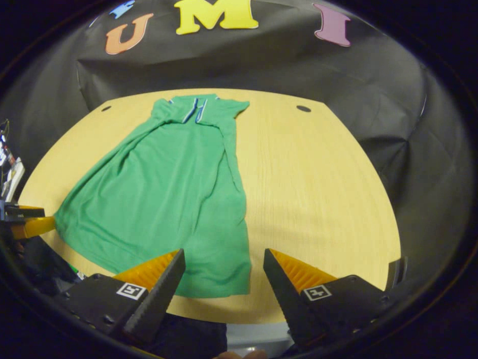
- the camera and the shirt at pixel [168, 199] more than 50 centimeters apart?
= no
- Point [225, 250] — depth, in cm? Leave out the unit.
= 18
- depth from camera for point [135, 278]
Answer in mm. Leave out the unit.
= 75
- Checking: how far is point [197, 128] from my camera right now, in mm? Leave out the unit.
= 349
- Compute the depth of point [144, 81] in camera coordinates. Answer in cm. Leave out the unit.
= 58
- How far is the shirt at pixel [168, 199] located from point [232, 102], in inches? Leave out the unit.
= 16
